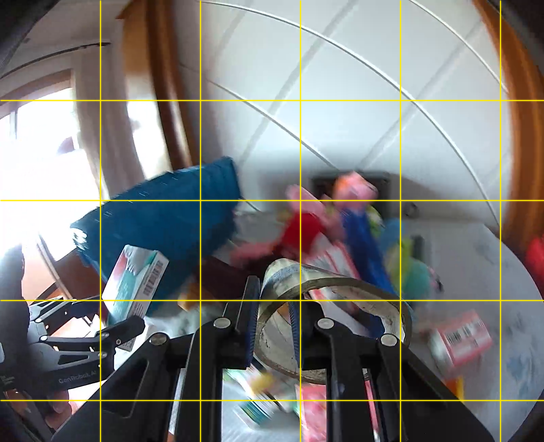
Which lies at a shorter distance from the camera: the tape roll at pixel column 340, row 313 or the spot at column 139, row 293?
the spot at column 139, row 293
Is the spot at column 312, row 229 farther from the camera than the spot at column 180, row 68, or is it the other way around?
the spot at column 180, row 68
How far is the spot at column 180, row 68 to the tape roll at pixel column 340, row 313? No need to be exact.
around 1.31 m
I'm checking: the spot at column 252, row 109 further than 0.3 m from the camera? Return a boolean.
true
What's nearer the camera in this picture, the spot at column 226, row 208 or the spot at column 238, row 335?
the spot at column 238, row 335
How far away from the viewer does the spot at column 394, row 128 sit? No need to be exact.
around 0.60 m
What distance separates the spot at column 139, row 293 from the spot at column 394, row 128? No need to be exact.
around 0.84 m
